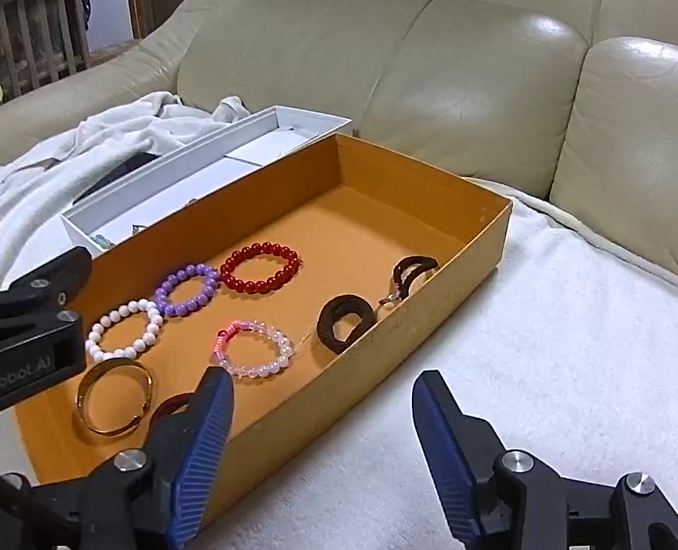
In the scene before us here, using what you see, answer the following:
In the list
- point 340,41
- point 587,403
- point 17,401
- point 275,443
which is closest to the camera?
point 17,401

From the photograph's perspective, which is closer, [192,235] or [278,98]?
[192,235]

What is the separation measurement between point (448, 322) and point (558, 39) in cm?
41.2

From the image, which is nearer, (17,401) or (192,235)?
(17,401)

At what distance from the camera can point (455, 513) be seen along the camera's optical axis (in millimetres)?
79

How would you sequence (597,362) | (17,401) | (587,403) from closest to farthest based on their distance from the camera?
(17,401)
(587,403)
(597,362)

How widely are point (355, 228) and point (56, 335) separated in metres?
0.31

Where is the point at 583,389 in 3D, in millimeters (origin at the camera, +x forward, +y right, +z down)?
(250, 163, 76)

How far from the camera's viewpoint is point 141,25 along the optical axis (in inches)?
87.88

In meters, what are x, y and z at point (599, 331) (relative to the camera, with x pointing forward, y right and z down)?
(0.293, 0.203, 0.044)

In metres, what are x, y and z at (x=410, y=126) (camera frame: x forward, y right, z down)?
(0.502, 0.088, -0.179)

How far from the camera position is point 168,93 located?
725mm

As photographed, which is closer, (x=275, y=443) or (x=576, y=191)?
(x=275, y=443)

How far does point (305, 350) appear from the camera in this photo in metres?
0.29

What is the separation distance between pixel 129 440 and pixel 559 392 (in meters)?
0.28

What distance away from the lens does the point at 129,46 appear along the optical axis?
6.631ft

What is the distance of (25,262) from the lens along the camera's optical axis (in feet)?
1.30

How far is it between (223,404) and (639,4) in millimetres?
668

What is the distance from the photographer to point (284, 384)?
0.893 ft

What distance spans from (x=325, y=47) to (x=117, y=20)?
7.753ft

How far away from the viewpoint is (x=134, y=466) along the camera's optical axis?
0.243 ft

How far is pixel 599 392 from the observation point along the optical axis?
247 millimetres

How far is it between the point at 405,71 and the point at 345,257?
11.56 inches
